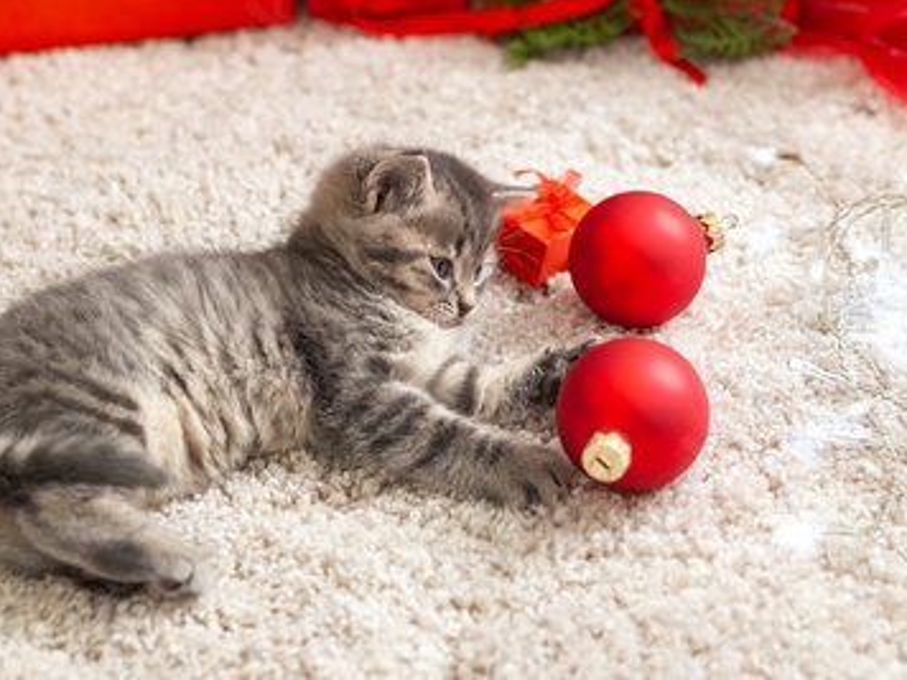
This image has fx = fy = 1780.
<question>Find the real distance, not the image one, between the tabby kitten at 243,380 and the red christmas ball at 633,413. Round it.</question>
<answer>about 16 centimeters</answer>
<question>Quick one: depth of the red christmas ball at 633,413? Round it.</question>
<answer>about 67 centimeters</answer>
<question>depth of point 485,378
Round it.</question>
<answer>about 75 centimeters</answer>
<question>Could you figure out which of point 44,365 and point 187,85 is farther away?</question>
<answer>point 187,85</answer>
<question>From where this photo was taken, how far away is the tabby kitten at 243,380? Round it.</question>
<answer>about 72 centimeters</answer>
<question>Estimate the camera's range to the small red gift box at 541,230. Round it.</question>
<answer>about 80 centimeters</answer>
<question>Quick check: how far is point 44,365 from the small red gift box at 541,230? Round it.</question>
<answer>about 23 centimeters</answer>
